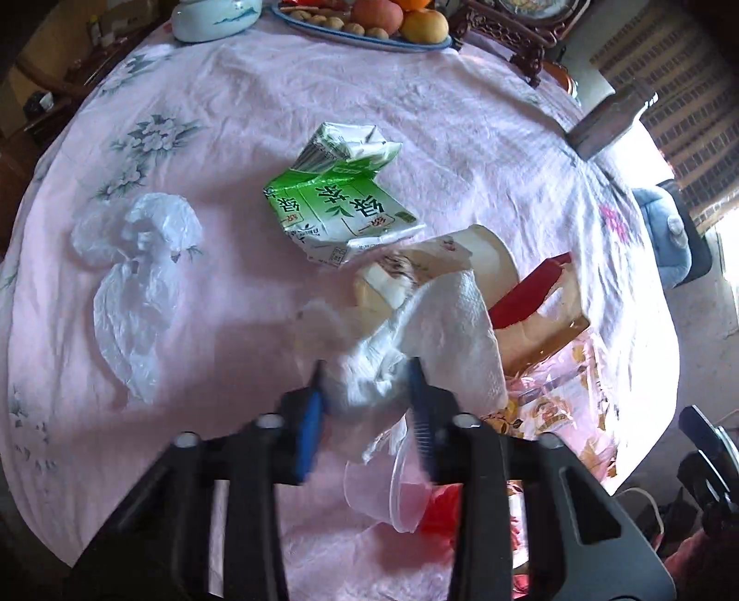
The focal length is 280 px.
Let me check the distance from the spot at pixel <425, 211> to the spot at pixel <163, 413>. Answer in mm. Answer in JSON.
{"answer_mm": 225}
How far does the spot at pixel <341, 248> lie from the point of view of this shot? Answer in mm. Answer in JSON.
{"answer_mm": 141}
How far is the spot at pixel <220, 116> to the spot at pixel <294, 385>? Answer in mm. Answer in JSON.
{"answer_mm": 228}
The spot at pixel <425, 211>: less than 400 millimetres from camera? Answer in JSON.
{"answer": true}
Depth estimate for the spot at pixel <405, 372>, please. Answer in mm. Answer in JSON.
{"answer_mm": 108}
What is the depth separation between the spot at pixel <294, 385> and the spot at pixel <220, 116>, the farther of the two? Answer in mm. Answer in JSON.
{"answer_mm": 38}
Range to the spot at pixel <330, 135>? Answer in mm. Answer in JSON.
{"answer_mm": 128}
